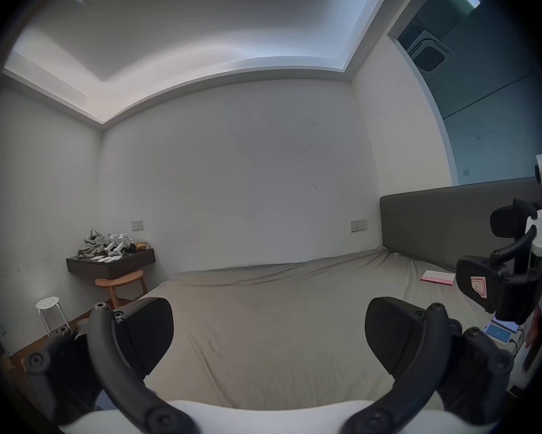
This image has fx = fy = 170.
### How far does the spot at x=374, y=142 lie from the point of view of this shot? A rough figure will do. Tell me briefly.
5 feet.

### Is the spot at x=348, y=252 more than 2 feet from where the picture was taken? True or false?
True.

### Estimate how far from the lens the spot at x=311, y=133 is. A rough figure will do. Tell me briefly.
Looks like 5 feet.

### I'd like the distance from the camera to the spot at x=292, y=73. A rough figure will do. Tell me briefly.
The depth is 4 feet.

